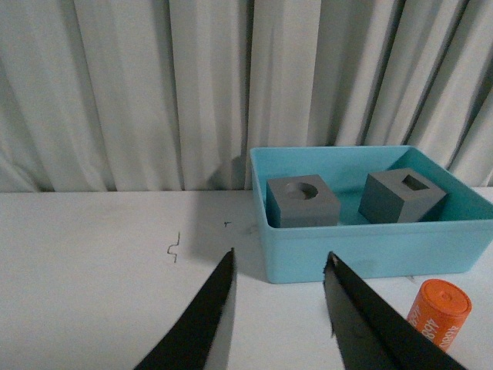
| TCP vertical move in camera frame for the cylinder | down |
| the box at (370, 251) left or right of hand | right |
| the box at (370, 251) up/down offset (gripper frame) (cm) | 20 down |
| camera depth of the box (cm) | 40 |
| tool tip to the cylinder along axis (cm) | 12 |
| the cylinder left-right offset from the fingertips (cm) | 18 to the right |
